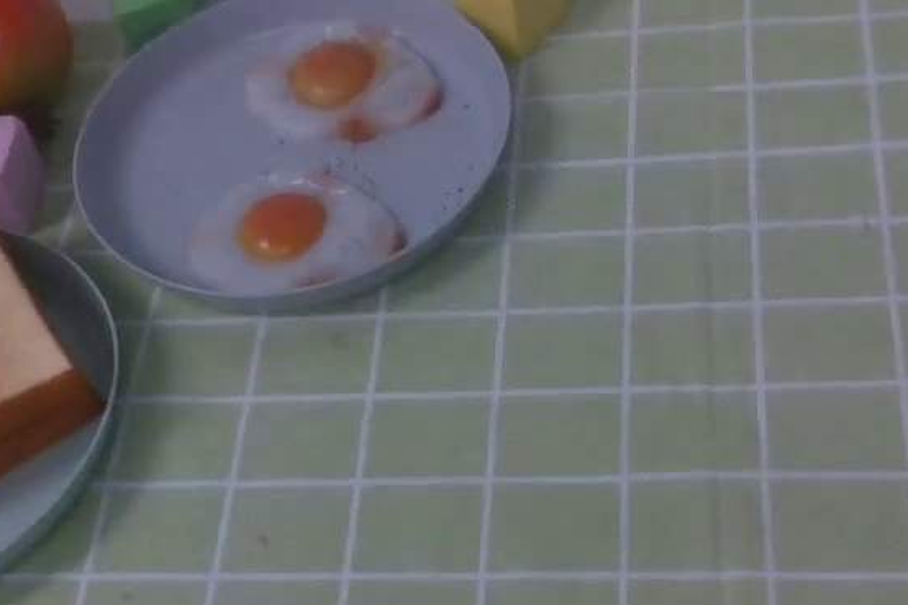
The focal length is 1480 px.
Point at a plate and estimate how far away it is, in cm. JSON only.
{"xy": [174, 141], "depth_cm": 65.5}
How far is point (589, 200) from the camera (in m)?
0.597
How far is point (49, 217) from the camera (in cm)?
64.5
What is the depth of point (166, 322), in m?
0.599
